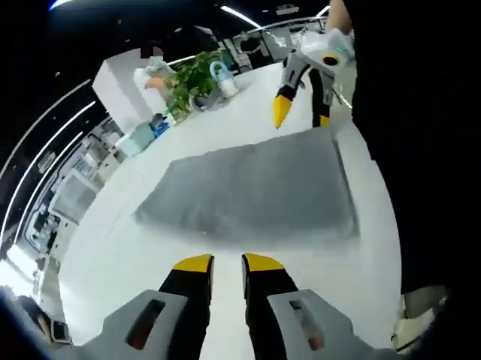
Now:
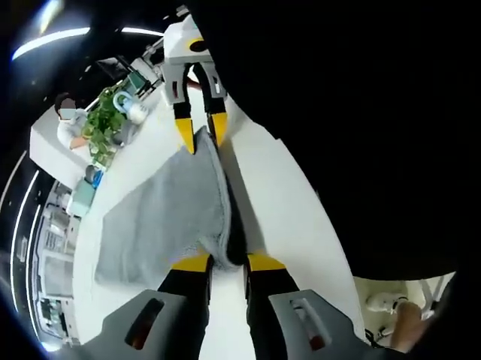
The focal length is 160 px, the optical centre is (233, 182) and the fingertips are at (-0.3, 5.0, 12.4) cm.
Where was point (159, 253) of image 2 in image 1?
[244, 214]
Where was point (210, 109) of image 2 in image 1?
[319, 111]
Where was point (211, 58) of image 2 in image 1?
[332, 74]
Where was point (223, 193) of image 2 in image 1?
[337, 187]
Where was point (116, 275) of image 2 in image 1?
[175, 219]
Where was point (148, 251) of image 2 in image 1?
[229, 208]
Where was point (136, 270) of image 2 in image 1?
[211, 219]
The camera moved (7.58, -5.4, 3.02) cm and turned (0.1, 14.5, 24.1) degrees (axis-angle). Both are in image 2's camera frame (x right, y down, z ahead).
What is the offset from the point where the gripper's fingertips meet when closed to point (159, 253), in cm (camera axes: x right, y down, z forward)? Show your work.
Match in image 1: (244, 214)
Lens distortion: too large to triangulate
Depth ≈ 16.3 cm
Right of the camera ≈ -8.9 cm
Down from the camera ≈ 8.6 cm
Offset = (right, down, depth) − fingertips = (-8.9, 8.6, 16.3) − (-0.3, 5.0, 12.4) = (-8.6, 3.6, 3.9) cm
Would closing now pinch that exact spot? no
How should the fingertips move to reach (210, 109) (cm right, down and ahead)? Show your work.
Match in image 1: (319, 111)
Lens distortion: too large to triangulate
Depth ≈ 20.3 cm
Right of the camera ≈ -3.2 cm
Down from the camera ≈ -10.0 cm
Offset = (right, down, depth) − fingertips = (-3.2, -10.0, 20.3) − (-0.3, 5.0, 12.4) = (-2.9, -15.0, 7.9) cm
Would closing now pinch that exact spot? no
